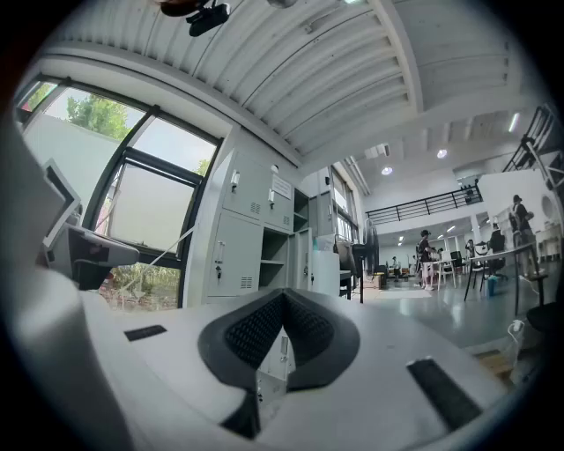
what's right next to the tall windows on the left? a set of pale lockers stands next to the windows.
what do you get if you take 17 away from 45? you get 28.
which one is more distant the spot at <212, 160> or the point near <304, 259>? the spot at <212, 160>
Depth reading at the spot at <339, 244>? ~8.4ft
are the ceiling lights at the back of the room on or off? they're on.
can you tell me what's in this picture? it's a fisheye view past a gripper with black fingers into a bright, white workshop-like room with lockers, big windows, tables and a few people in the background.
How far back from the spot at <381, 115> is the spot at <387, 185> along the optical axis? ~13.3ft
